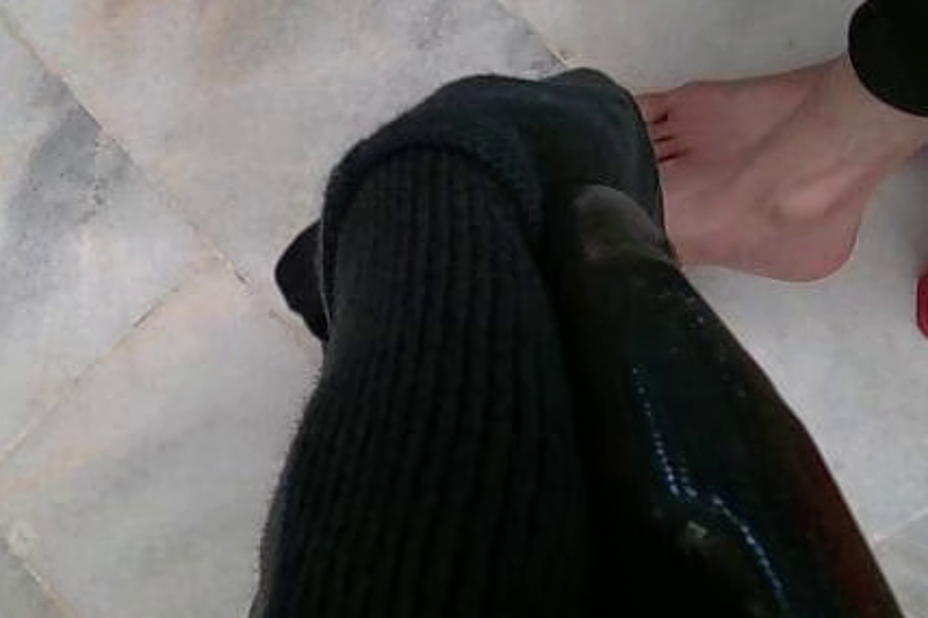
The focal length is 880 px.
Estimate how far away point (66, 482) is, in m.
0.661
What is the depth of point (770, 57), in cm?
71.5
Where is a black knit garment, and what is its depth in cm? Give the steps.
Location: (428, 423)
Endpoints: (291, 454), (575, 454)
Size in the image = 575 - 291 = 284 px
Actual size ≈ 2.1 cm
Distance = focal length × actual size / size in the image = 880 × 2.1 / 284 = 6.5 cm
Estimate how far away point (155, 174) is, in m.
0.714
